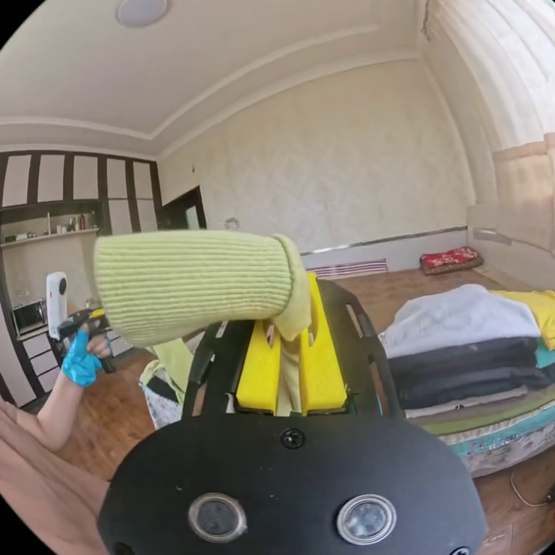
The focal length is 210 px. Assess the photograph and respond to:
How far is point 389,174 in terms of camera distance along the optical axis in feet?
7.60

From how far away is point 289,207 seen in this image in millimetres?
3094

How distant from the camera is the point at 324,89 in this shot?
230.2cm

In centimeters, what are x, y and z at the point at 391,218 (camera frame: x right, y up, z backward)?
(152.6, 79.2, -248.4)

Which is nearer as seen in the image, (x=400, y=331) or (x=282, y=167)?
(x=400, y=331)

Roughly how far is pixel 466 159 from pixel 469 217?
0.78 m

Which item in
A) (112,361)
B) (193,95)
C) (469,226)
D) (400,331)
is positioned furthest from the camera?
(112,361)

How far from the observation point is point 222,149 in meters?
3.33

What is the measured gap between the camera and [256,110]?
112.24 inches

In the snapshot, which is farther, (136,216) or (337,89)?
(136,216)

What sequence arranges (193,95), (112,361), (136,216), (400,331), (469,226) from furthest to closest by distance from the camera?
(136,216) → (112,361) → (193,95) → (469,226) → (400,331)

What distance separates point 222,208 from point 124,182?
7.612 ft

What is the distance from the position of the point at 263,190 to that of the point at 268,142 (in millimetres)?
780

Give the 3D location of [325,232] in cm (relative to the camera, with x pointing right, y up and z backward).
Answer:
(70.2, 65.3, -295.9)

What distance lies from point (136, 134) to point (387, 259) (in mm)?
4998

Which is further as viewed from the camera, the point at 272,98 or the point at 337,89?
the point at 272,98

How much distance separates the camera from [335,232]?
9.495 feet

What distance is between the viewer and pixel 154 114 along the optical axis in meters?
2.65

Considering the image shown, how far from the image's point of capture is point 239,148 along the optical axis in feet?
10.46

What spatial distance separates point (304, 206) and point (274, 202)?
1.612ft

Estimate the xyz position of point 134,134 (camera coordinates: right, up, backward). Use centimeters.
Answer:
(-281.5, 270.9, -295.2)

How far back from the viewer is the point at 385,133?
2161 mm

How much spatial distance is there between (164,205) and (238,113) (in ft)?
8.54
